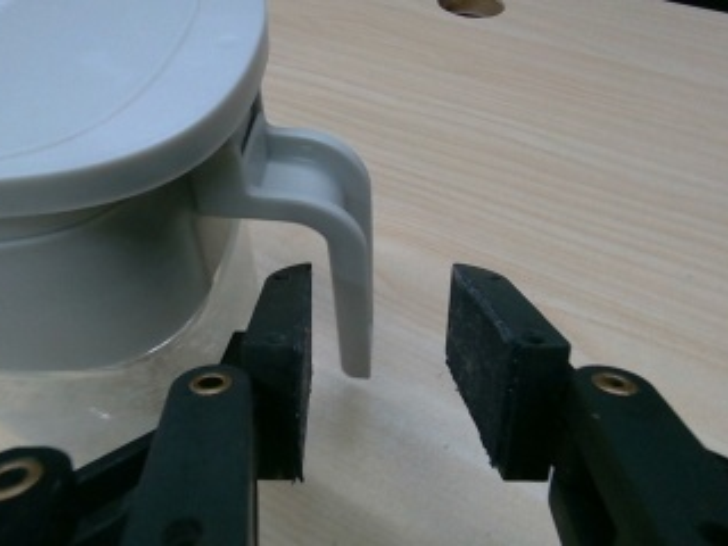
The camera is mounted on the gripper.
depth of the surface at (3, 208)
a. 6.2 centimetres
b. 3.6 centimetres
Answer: a.
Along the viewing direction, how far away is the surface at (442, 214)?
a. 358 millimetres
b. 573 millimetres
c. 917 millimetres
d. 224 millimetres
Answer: d.
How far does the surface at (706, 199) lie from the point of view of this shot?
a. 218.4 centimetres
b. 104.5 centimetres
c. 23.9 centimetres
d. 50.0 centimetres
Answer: c.
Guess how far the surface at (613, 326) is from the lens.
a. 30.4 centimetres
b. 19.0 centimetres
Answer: b.
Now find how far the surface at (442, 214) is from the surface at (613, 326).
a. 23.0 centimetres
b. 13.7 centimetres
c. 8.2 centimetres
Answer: c.
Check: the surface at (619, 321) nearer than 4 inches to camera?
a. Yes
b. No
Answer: b.
